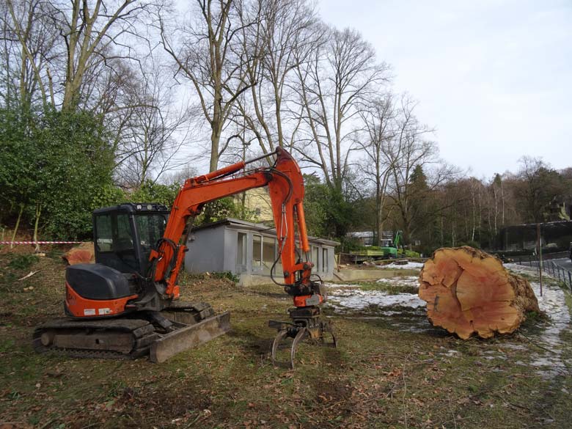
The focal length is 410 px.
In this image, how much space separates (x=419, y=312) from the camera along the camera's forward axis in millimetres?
9828

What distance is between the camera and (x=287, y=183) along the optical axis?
237 inches

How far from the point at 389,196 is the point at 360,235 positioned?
16.6 feet

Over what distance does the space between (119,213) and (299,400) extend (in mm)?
4373

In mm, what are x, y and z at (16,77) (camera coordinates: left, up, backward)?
(12913, 6571, -19547)

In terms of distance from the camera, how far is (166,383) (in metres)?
5.07

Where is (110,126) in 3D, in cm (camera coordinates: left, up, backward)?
(903, 452, -2097)

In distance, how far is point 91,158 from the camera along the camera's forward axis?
17.6m

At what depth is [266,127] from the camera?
26.5m

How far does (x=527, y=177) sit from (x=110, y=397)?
187ft

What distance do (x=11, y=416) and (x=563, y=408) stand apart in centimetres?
566

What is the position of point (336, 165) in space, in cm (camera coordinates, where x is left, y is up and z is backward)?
(-442, 426, -3541)

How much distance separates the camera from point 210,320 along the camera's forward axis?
7152mm

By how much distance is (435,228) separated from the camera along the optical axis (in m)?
47.0

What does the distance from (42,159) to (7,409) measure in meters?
12.9

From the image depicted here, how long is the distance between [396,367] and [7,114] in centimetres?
1635

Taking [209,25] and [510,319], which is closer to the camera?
[510,319]

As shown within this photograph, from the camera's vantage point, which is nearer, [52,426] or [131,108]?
[52,426]

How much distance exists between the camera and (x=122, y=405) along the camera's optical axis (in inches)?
176

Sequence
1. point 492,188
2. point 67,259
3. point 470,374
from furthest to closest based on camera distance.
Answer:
point 492,188 > point 67,259 > point 470,374

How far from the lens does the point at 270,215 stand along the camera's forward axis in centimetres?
3478

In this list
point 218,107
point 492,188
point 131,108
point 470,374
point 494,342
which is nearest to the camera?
point 470,374

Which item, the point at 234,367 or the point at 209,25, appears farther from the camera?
the point at 209,25
